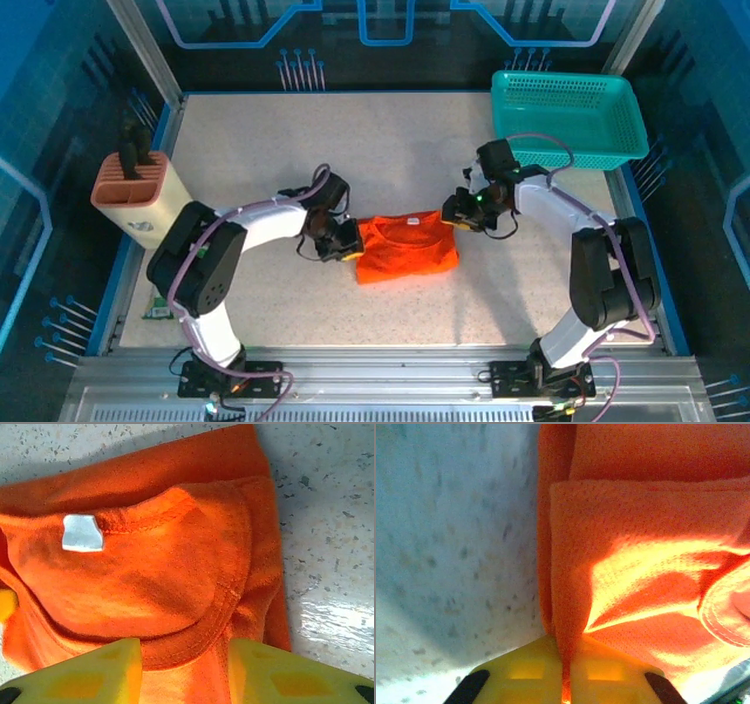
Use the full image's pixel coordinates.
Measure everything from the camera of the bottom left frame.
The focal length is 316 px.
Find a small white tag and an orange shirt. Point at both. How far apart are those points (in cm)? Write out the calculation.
Small white tag: pixel (80, 532), depth ≈ 15.7 cm
Orange shirt: pixel (138, 574), depth ≈ 15.0 cm
Difference across the image ≈ 3.6 cm
Depth difference = 15.7 - 15.0 = 0.7 cm
Total distance = √(difference across the image² + depth difference²) = √(3.6² + 0.7²) = 3.7 cm
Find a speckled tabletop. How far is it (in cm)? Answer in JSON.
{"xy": [339, 462], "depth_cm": 11.8}
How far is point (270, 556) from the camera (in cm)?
13.1
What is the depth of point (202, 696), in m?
0.152
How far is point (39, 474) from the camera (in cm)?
20.9
